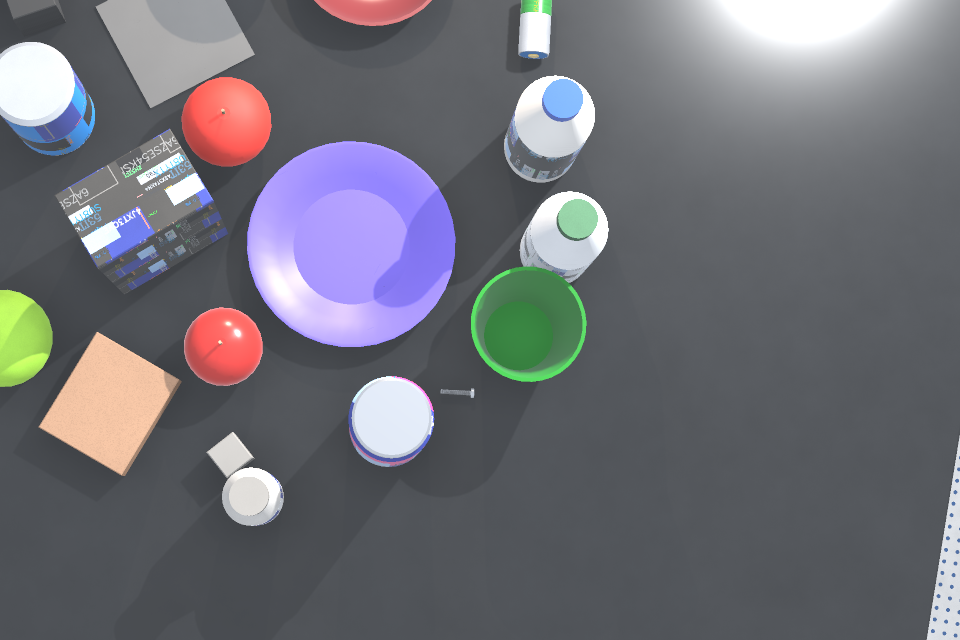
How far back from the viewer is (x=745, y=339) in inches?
61.58

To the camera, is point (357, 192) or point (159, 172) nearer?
point (159, 172)

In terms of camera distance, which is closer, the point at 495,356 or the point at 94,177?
the point at 94,177

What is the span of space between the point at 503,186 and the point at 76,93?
358mm

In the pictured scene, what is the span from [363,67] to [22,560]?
0.492m

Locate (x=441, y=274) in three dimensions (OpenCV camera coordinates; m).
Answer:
(-0.032, -0.037, 1.534)

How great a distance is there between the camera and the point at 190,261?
5.056 ft

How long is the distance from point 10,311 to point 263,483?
0.244m

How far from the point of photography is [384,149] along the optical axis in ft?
5.052

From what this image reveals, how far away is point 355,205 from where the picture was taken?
1.551 meters

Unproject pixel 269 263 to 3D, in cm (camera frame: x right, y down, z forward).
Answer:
(-17.2, -4.6, 153.1)

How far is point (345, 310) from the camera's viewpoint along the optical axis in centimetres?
153.8

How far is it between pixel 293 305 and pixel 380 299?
72 mm

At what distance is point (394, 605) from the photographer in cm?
152.1

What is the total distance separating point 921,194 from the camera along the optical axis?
1587mm

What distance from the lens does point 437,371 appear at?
5.067ft

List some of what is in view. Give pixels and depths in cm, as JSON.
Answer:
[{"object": "plate", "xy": [351, 244], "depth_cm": 154.7}, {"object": "cup", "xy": [528, 324], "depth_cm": 155.0}]

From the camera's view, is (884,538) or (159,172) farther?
(884,538)
